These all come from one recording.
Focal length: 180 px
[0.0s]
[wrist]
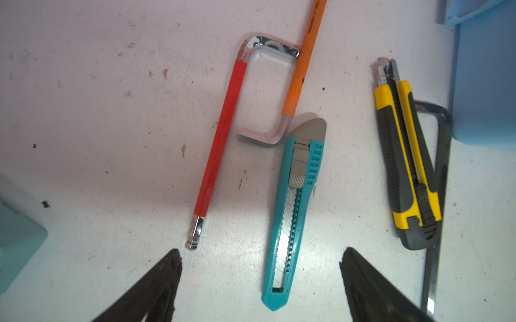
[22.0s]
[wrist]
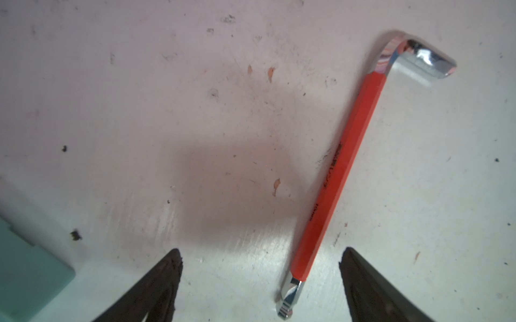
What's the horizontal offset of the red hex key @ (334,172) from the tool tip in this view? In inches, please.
right by 1.8
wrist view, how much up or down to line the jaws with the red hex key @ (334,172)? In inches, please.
up by 1.2
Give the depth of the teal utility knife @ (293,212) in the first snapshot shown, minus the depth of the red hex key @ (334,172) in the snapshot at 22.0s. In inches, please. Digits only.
1.9
